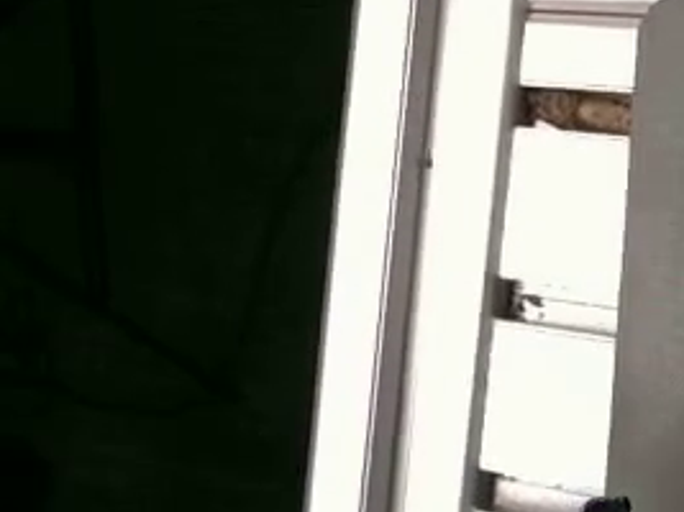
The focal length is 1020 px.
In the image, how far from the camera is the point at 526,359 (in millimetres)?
194

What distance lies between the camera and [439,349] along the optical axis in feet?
0.651

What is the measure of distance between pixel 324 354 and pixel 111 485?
860mm

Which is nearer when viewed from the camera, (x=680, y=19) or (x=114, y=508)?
(x=680, y=19)

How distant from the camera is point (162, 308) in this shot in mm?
979

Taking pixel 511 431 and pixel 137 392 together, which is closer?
pixel 511 431

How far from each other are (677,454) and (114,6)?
35.38 inches

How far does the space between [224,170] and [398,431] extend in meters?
0.764

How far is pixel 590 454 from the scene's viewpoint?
19.1 cm

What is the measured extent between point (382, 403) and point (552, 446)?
0.033 meters

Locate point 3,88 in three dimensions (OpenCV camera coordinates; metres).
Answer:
(-0.348, -0.173, 1.040)

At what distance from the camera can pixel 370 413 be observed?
0.200 metres

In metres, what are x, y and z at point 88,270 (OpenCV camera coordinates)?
(-0.249, 0.013, 1.010)

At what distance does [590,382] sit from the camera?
190mm

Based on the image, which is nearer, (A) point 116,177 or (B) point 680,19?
(B) point 680,19

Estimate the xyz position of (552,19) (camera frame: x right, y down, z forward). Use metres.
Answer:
(0.040, -0.045, 0.192)

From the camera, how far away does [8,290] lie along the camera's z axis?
3.436 ft

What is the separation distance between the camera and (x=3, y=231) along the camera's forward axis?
1048mm

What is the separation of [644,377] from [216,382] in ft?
2.640

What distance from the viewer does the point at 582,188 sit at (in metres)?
0.191

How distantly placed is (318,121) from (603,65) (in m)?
0.728
